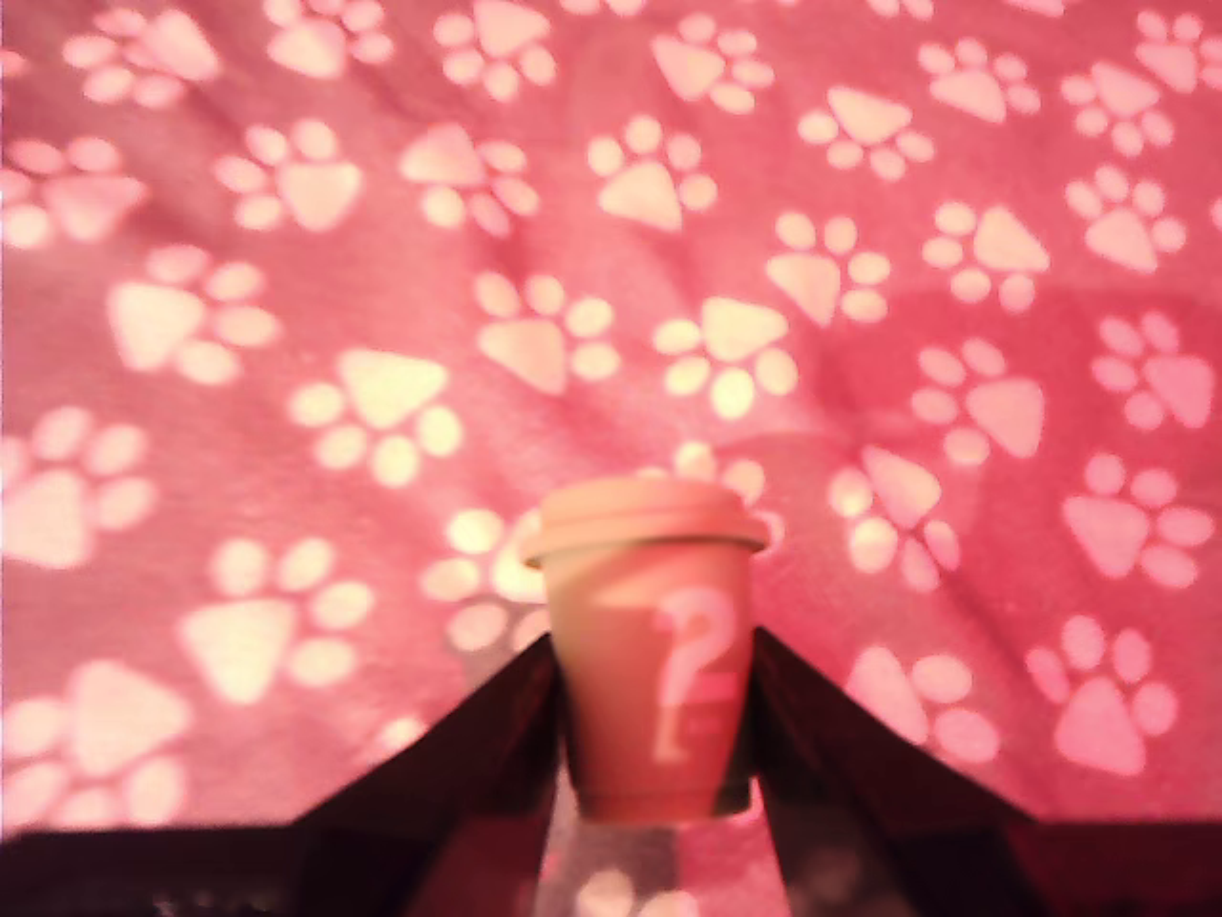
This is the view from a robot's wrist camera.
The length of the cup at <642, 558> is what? close to 4.3 cm
